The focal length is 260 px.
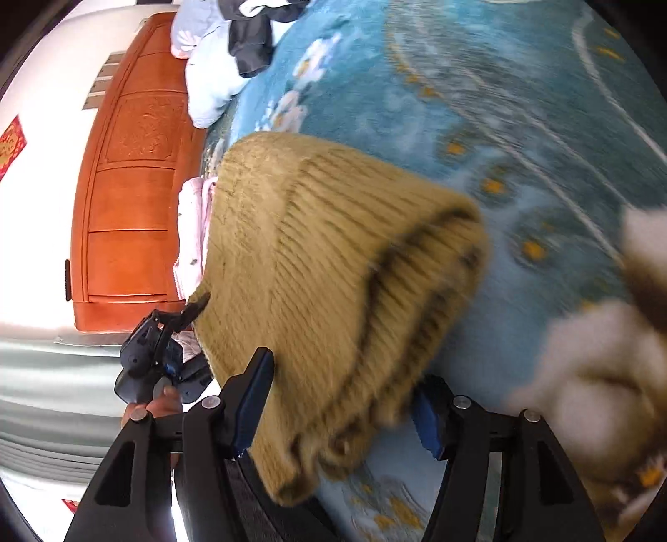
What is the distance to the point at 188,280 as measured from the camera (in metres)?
0.505

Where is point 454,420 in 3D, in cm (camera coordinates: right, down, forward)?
(3.9, 4.4, 6.7)

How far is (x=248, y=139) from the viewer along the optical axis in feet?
0.596

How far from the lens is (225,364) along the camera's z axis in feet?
0.614

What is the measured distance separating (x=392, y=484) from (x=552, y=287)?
0.442ft

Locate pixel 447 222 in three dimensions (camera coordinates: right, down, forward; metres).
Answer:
(0.036, -0.019, 0.072)

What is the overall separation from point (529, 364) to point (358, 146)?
5.81 inches

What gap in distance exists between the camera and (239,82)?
16.00 inches

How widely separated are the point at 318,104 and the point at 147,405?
33.9 cm

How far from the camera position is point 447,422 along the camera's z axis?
6.7 centimetres

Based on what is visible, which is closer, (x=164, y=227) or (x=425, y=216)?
(x=425, y=216)

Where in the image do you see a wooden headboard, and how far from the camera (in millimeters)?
(133, 183), 733 millimeters

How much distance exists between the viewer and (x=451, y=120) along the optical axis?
89mm

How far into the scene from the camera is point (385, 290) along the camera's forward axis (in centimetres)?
7.9

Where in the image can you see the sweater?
(316, 259)

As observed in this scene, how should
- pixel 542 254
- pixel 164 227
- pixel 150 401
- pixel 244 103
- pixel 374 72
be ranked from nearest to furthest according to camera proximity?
1. pixel 542 254
2. pixel 374 72
3. pixel 150 401
4. pixel 244 103
5. pixel 164 227

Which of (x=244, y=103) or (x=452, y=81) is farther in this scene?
(x=244, y=103)

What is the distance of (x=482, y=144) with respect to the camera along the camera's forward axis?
3.13 inches

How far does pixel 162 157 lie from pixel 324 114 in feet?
3.314
